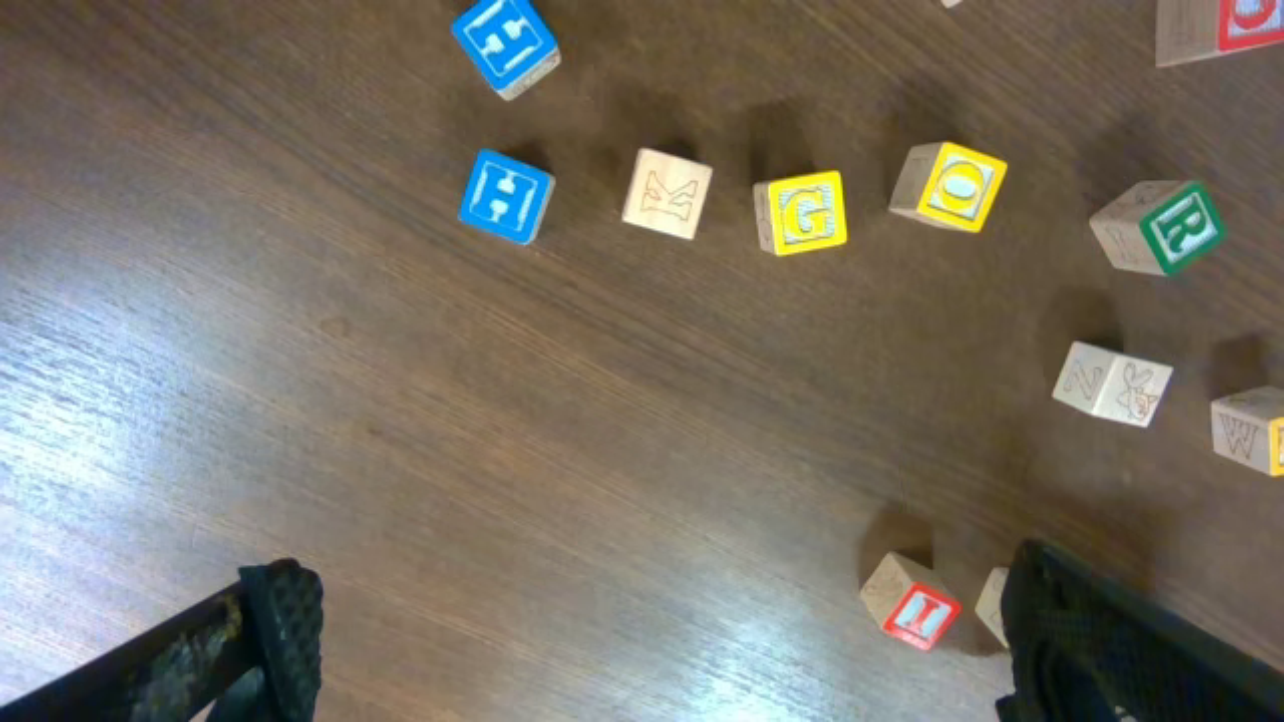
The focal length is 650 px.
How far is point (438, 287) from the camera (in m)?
0.299
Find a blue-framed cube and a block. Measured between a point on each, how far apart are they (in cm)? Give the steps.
Blue-framed cube: at (510, 187), depth ≈ 26.1 cm
Block: at (951, 177), depth ≈ 26.9 cm
Offset across the image ≈ 18.1 cm
Depth offset = 26.9 - 26.1 = 0.8 cm
Straight-line distance = sqrt(offset across the image^2 + depth offset^2) = sqrt(18.1^2 + 0.8^2) = 18.1 cm
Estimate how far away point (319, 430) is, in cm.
31.3
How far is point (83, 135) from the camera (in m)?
0.276
